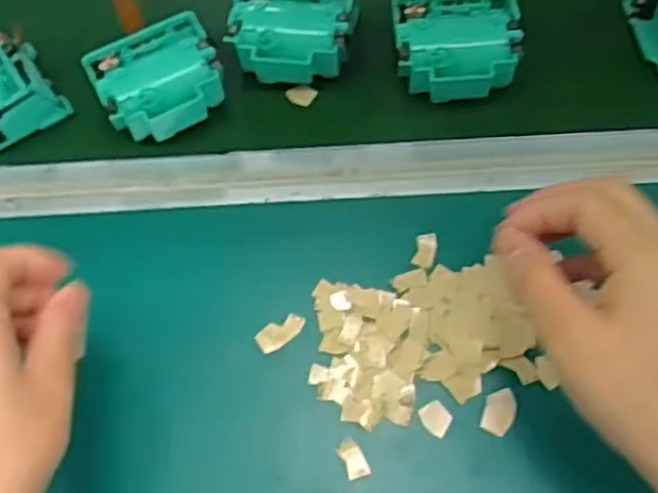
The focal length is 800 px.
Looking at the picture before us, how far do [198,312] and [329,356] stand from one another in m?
0.08

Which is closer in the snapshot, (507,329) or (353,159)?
(507,329)

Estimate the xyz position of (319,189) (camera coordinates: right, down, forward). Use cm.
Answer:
(-0.6, -3.4, 47.3)

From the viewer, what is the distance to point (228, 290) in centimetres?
45.4

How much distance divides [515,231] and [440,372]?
0.10 meters

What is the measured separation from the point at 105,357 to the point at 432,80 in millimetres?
249

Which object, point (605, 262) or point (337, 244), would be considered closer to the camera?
point (605, 262)

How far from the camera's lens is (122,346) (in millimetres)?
457

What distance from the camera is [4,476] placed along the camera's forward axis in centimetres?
31.1

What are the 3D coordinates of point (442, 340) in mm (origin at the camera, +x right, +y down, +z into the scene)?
(61, 51, 431)

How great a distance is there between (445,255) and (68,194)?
229 mm

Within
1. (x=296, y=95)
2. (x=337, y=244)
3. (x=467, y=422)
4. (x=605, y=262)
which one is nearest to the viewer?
(x=605, y=262)

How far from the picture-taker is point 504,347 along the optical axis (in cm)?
42.3

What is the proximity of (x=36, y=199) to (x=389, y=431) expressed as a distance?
0.25 m

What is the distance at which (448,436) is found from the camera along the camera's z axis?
0.41 meters

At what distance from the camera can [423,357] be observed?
16.76 inches

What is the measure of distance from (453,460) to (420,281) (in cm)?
9.8

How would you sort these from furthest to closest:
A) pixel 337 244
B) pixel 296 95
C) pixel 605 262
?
pixel 296 95, pixel 337 244, pixel 605 262

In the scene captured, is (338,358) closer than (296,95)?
Yes

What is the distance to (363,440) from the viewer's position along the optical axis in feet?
1.36

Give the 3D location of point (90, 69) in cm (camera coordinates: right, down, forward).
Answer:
(-14.5, -10.8, 48.5)

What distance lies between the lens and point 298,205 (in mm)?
468

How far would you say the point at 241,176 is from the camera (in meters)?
0.48
